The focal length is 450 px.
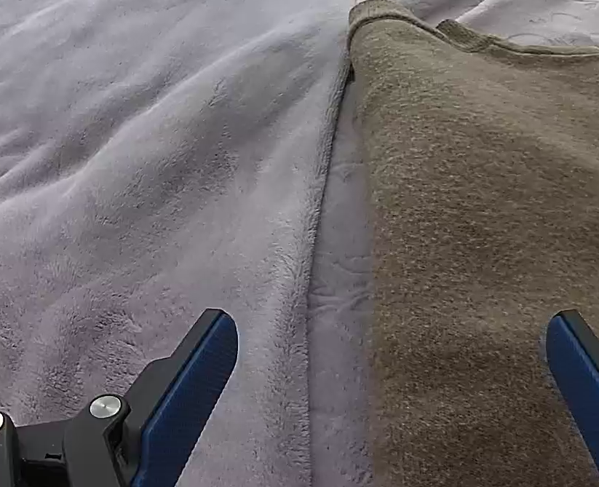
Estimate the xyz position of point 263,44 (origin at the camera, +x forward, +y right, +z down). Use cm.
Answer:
(26.6, -2.7, -12.4)

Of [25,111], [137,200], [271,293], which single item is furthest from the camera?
[25,111]

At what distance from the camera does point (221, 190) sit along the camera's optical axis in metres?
0.226

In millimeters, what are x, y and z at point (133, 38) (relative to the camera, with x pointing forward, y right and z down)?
(290, -128, -143)

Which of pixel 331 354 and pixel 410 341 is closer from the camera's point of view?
pixel 410 341

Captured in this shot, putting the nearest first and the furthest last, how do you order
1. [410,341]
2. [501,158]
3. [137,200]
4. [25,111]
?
[410,341] → [501,158] → [137,200] → [25,111]

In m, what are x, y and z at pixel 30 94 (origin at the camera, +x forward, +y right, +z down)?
(0.270, -0.200, -0.097)

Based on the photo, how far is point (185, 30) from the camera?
29.4 cm

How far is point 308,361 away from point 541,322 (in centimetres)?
9.3

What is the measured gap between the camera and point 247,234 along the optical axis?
0.211m

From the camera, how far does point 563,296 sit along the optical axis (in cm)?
13.7

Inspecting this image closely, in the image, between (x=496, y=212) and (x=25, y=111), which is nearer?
(x=496, y=212)

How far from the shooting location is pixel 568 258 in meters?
0.145

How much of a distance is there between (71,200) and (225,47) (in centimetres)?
14.6

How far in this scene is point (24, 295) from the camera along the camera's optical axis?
0.624 feet

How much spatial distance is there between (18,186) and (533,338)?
0.274 meters

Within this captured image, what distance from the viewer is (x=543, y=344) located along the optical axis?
0.123m

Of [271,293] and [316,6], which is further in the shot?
[316,6]

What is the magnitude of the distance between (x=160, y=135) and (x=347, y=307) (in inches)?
5.37

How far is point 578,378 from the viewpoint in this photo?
3.24 inches

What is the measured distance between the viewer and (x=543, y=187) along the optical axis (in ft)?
0.525

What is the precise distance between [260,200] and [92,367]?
114mm

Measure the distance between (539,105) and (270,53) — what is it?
16.2 centimetres
